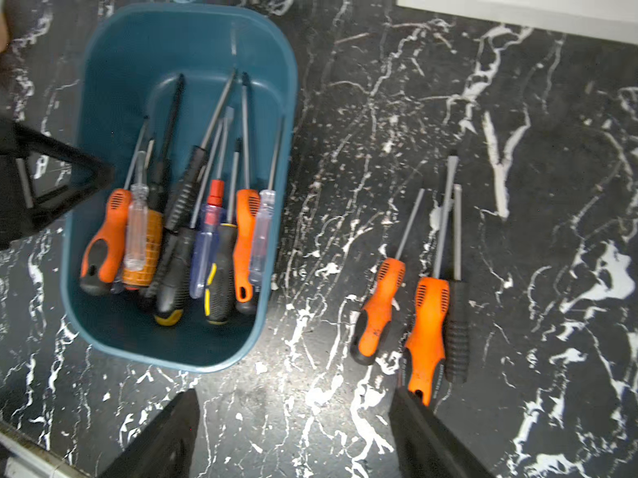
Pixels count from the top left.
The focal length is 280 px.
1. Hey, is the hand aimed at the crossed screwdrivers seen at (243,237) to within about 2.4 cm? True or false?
False.
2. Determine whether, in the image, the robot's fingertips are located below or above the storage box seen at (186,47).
The robot's fingertips appear below the storage box seen at (186,47) in the image.
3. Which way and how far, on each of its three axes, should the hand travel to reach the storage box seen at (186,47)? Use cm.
You'd move 9.8 cm to the left, 12.7 cm up and 22.2 cm forward.
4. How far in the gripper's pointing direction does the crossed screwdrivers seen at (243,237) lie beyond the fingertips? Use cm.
14.8 cm more.
